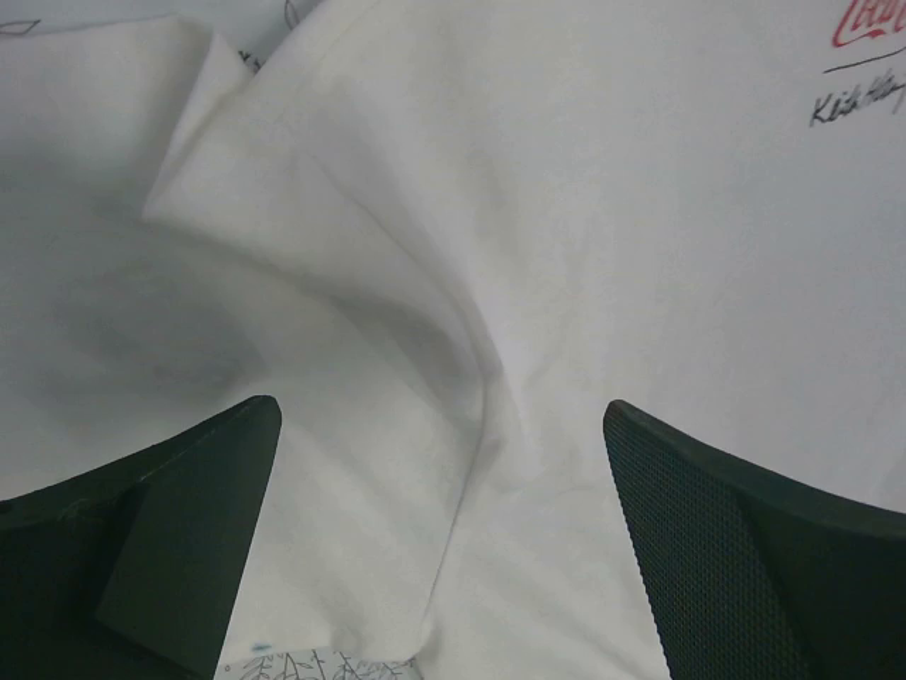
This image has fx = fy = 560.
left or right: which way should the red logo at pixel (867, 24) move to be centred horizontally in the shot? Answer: left
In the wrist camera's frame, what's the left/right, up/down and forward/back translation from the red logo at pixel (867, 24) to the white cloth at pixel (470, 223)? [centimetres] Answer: left: 13.9; down: 7.6; back: 3.1
